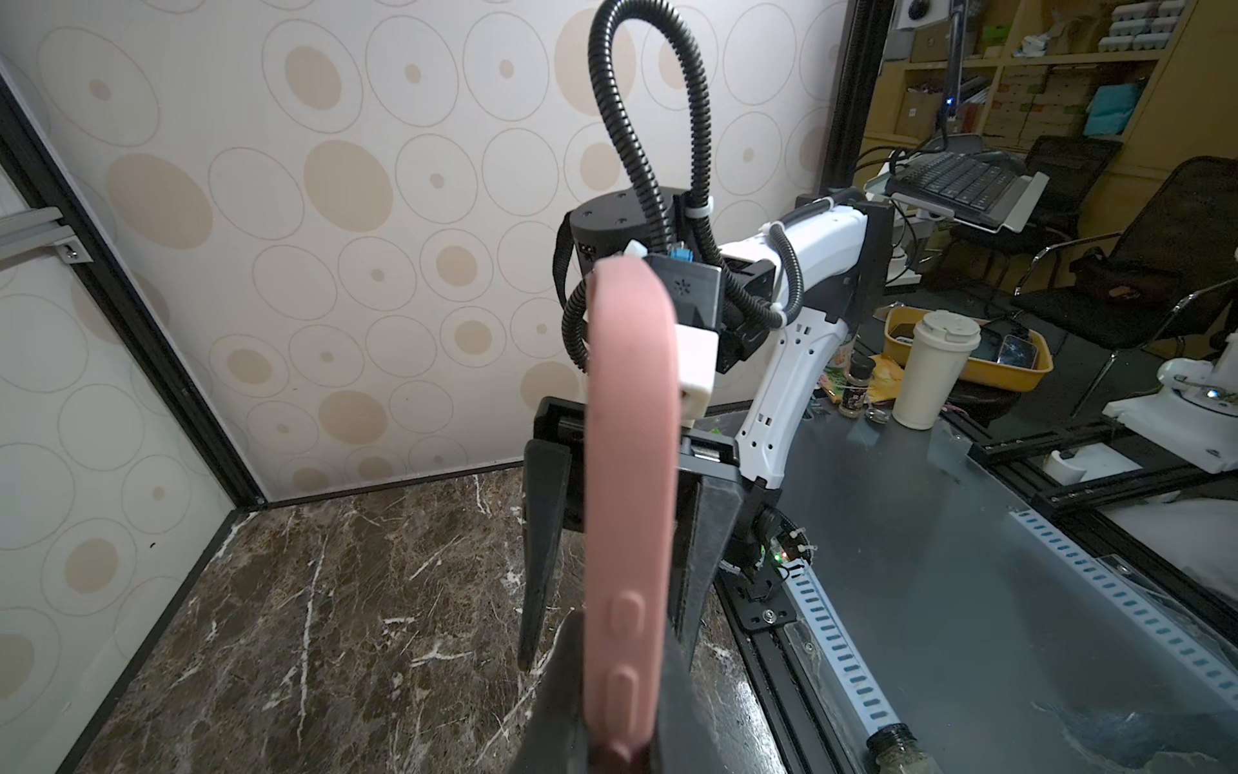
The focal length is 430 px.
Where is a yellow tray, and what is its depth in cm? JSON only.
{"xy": [1008, 377], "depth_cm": 103.3}
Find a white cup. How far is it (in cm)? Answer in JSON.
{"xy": [948, 334], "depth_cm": 69.8}
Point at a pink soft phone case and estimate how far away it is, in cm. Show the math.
Position in the image: (634, 358)
Opposite edges: (585, 506), (673, 509)
Span in the image = √((673 - 585)² + (509 - 506)²) = 88 px
Physical span ≈ 1.2 cm
Distance from the camera = focal length · physical span / span in the image = 430 · 1.2 / 88 = 5.9 cm
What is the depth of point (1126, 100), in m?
2.406
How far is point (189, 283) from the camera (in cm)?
59.4
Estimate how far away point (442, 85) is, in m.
0.535
